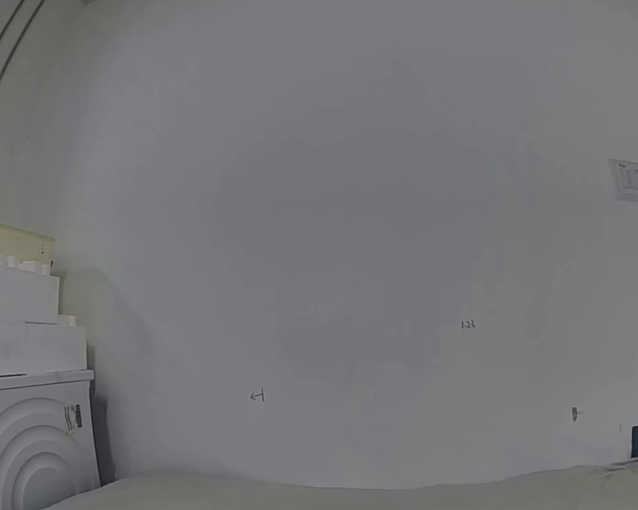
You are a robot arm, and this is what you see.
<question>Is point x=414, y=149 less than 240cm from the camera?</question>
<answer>Yes</answer>
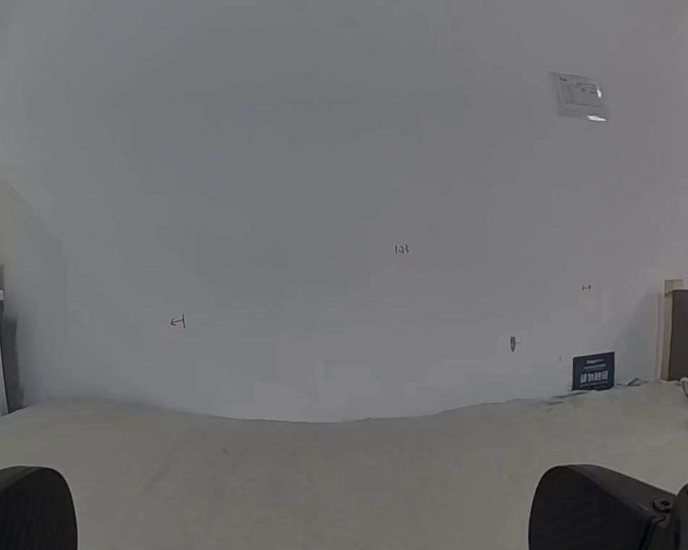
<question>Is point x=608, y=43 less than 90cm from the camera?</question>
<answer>No</answer>
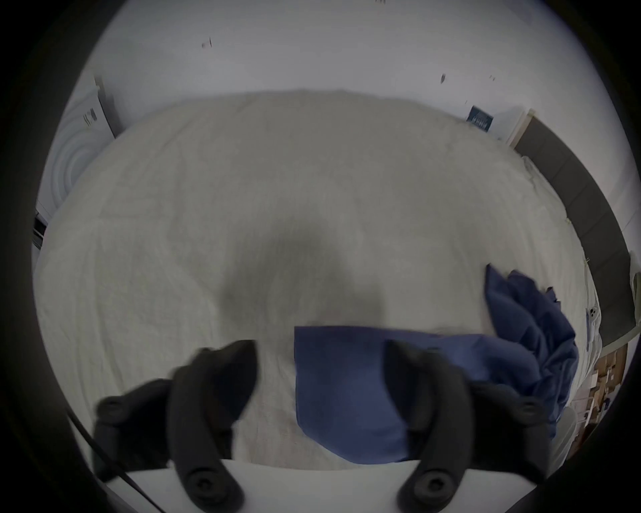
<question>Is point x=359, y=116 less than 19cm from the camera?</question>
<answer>No</answer>
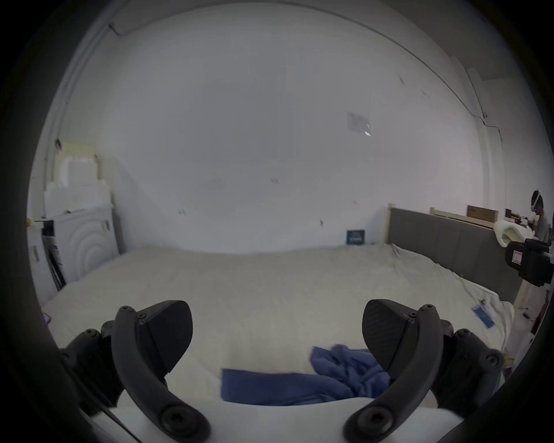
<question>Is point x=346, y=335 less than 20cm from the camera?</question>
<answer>No</answer>
